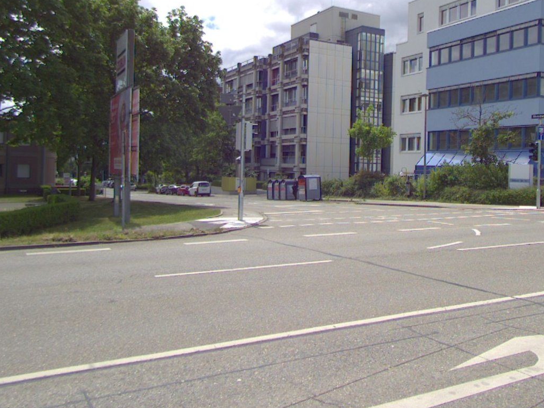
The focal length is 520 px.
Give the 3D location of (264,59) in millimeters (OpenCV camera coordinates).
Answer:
(-1072, -19711, 73423)

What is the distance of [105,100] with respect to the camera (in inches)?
976

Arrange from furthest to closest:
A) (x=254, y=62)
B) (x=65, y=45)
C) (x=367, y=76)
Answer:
(x=254, y=62) → (x=367, y=76) → (x=65, y=45)

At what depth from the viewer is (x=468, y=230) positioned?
13012 mm

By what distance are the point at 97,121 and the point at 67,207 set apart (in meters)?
6.78

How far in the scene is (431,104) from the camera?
4604cm

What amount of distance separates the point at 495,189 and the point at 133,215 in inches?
780

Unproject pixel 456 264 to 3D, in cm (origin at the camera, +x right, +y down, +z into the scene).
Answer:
(292, 92, 833)

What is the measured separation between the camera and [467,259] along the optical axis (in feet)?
28.9

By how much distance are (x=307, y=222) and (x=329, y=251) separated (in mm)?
5417

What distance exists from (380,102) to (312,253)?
6438cm

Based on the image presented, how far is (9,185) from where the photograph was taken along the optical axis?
47.1m

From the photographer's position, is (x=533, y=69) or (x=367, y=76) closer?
(x=533, y=69)

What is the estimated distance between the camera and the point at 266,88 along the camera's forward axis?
241 feet

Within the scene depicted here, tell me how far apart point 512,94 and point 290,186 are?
18.4 metres

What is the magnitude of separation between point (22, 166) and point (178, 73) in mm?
26913

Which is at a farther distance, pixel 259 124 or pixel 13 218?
pixel 259 124

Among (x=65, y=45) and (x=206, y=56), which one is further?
(x=206, y=56)

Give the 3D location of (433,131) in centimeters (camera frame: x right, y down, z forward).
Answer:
(1440, -617, 4594)

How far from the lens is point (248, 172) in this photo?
6947 cm

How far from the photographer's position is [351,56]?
67.5m

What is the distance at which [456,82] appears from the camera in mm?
43123

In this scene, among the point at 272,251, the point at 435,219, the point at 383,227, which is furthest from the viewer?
the point at 435,219
